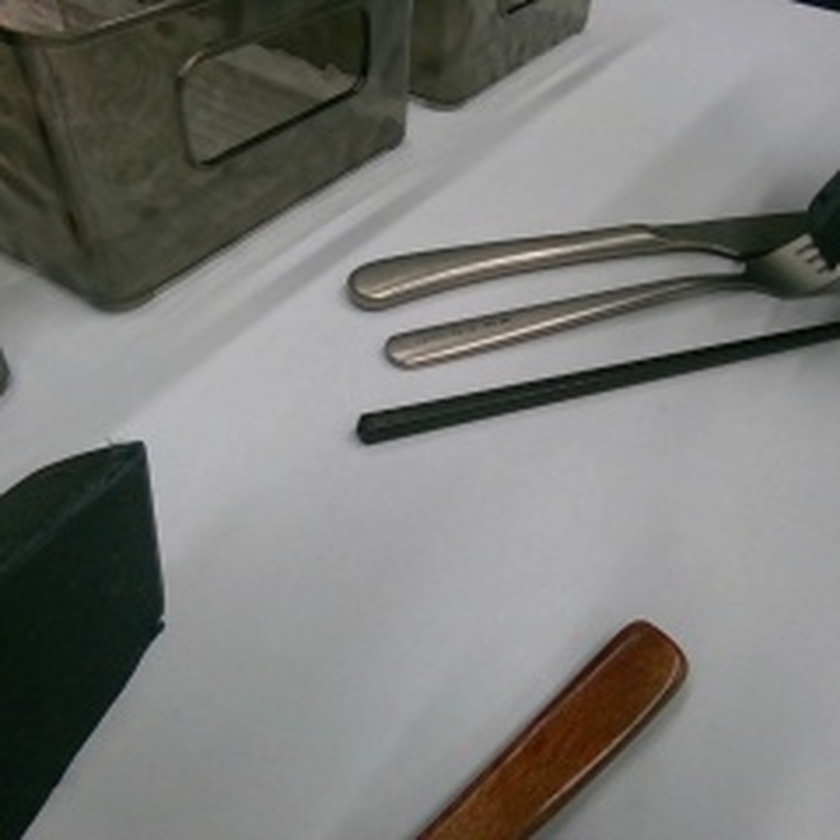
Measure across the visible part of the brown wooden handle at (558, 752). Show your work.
Physical span ~ 1.3 cm
Edge pixels: (530, 725), (585, 779)
Span in the image = sqrt((585 - 530)**2 + (779 - 725)**2) = 77 px
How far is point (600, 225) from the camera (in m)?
0.280
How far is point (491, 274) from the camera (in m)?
0.248
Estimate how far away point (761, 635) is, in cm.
16.8
